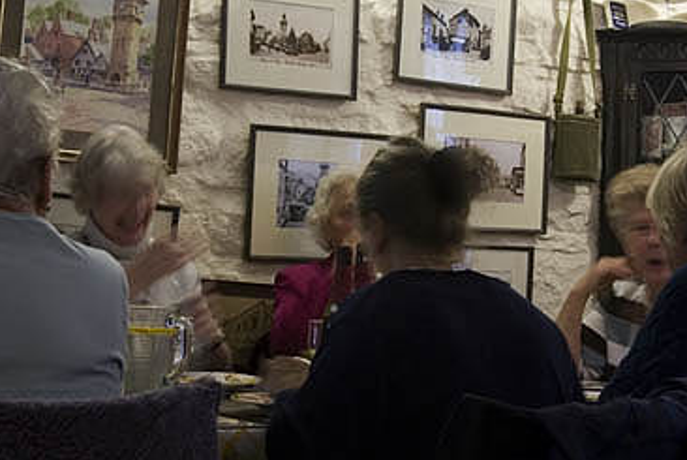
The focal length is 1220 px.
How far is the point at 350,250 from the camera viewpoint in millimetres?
3122

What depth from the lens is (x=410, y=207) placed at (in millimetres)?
2192

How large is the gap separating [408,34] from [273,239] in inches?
39.5

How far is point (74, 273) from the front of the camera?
5.36ft

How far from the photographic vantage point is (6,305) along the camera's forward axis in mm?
1543

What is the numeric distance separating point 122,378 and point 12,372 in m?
0.23

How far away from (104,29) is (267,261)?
102cm

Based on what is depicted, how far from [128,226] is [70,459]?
7.31 ft

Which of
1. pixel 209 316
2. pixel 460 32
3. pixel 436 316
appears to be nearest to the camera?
pixel 436 316

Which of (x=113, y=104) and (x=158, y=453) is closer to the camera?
(x=158, y=453)

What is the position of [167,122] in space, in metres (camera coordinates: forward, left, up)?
(4.33, 0.62, 0.38)

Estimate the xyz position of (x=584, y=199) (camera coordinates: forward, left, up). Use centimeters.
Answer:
(521, -103, 13)

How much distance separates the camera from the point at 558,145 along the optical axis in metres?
5.09

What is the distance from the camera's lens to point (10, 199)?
175cm

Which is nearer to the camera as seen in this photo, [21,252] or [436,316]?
[21,252]

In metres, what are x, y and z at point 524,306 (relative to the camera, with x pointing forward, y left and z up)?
(2.03, -0.30, -0.13)

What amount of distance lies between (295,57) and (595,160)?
1.38 m

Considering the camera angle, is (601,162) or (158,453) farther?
(601,162)

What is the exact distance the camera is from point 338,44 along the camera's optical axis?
4687mm

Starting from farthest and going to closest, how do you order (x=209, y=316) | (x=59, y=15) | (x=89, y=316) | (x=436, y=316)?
(x=59, y=15) → (x=209, y=316) → (x=436, y=316) → (x=89, y=316)

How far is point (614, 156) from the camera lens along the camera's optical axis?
521cm

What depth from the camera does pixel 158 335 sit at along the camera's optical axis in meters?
1.99

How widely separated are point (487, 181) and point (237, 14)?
7.76 feet
